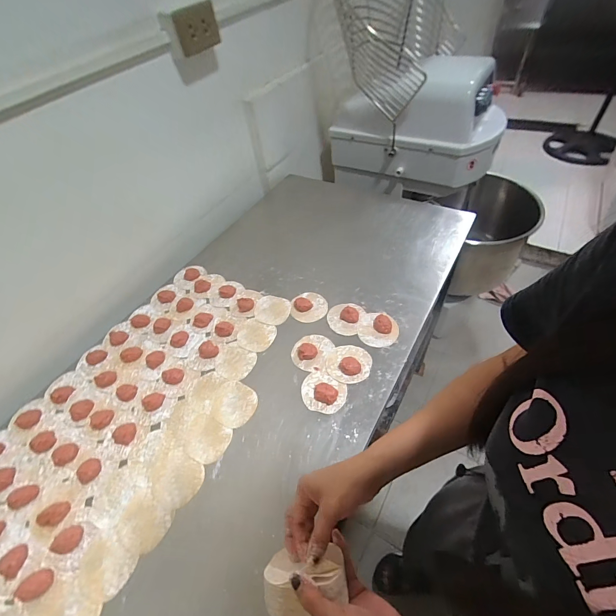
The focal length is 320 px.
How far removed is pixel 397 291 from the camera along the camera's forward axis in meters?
0.707

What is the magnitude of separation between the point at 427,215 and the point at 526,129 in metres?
2.076

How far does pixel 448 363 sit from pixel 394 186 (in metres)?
0.840

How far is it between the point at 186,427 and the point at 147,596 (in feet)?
0.722

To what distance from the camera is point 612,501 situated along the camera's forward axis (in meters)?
0.159

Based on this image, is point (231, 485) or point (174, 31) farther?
point (174, 31)

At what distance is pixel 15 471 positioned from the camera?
1.784ft

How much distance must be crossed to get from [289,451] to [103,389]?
0.389 meters

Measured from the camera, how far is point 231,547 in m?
0.451

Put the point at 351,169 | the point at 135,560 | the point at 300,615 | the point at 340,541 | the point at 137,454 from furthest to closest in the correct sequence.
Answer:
1. the point at 351,169
2. the point at 137,454
3. the point at 135,560
4. the point at 340,541
5. the point at 300,615

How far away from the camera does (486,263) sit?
44.93 inches

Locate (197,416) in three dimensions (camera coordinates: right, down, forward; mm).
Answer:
(-197, 193, 571)

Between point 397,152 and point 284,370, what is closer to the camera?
point 284,370

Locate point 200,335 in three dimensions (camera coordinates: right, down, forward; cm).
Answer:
(-23.0, 5.9, 68.3)

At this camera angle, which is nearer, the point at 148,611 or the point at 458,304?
the point at 148,611

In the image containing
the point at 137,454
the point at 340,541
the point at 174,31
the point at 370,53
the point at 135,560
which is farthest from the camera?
the point at 370,53

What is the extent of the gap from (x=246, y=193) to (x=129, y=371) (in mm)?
769

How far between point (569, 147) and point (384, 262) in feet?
7.320

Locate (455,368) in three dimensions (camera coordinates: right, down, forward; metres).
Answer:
(0.669, 0.273, 1.452)

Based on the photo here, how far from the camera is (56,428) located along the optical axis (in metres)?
0.585

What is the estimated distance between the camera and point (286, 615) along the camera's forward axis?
318mm

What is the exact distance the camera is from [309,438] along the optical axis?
529 millimetres

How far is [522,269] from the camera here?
1.702 m
